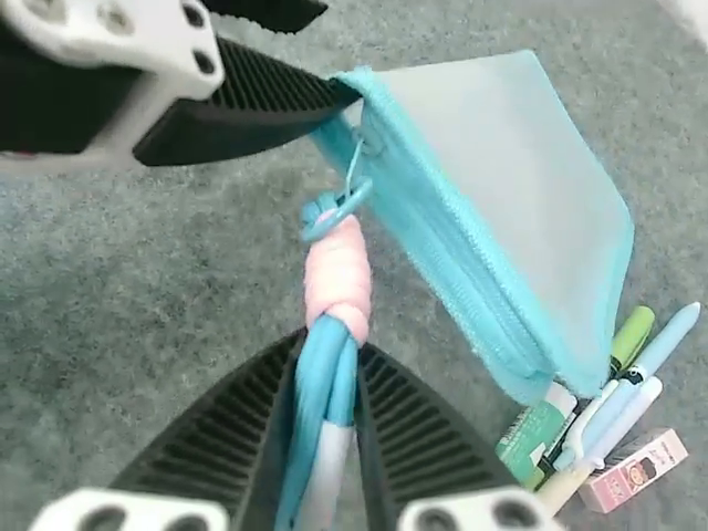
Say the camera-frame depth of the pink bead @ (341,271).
12.8 centimeters

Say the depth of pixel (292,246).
26.1 centimeters

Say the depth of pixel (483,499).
7.7 centimeters

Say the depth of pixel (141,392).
22.2 centimeters

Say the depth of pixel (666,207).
33.4 centimeters

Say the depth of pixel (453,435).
9.4 centimeters

